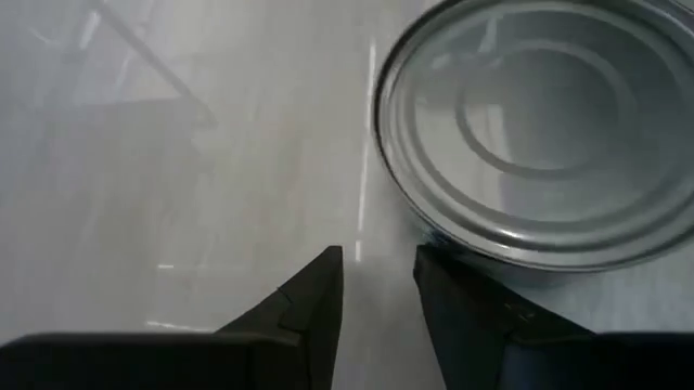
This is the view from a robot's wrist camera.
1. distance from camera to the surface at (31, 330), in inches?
5.1 in
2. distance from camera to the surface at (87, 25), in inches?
7.3 in
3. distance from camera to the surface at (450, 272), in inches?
3.3 in
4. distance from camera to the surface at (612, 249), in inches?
3.0 in
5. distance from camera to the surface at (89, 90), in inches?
6.7 in
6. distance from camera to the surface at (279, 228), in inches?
5.0 in
